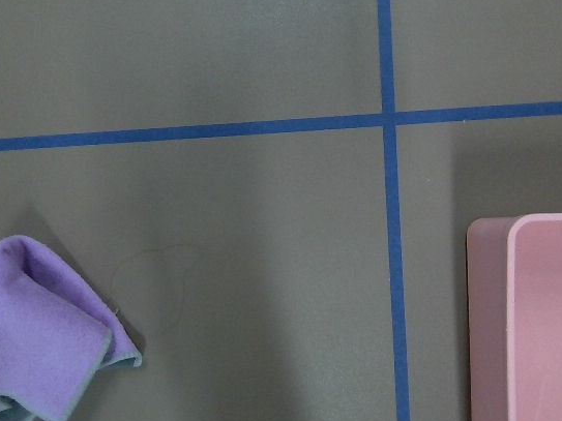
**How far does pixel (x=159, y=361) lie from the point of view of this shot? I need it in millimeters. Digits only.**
391

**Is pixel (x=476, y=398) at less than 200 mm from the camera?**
No

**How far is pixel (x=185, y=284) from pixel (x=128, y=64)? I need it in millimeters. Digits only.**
184

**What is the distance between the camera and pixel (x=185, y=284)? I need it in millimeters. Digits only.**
387

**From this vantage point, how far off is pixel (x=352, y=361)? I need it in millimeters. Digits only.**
381

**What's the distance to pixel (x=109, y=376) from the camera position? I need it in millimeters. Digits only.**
394

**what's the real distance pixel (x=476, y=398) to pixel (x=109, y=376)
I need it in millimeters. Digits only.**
287

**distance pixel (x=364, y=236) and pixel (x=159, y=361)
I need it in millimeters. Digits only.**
194

